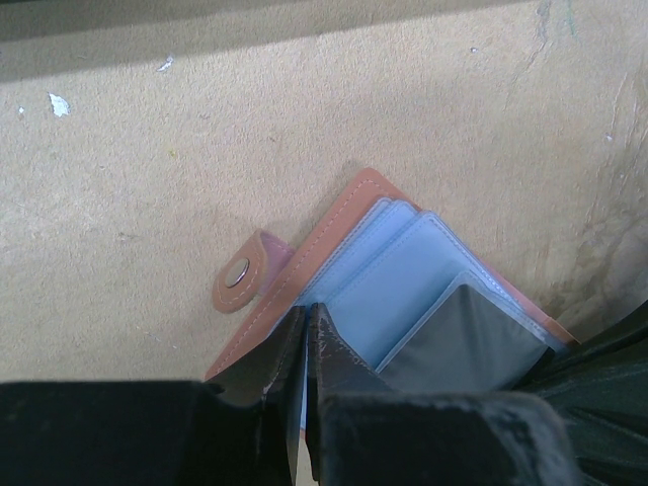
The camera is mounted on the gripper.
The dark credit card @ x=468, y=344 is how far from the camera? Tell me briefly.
Maybe 155 millimetres.
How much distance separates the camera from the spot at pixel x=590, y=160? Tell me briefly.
179 millimetres or so.
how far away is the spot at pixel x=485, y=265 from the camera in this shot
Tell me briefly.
Maybe 163 millimetres.
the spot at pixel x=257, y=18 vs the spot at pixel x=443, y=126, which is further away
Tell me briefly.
The spot at pixel x=443, y=126, I'd say.
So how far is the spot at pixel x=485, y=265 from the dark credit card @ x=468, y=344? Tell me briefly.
Close to 33 millimetres.
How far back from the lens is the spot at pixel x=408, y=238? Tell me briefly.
Maybe 148 millimetres.
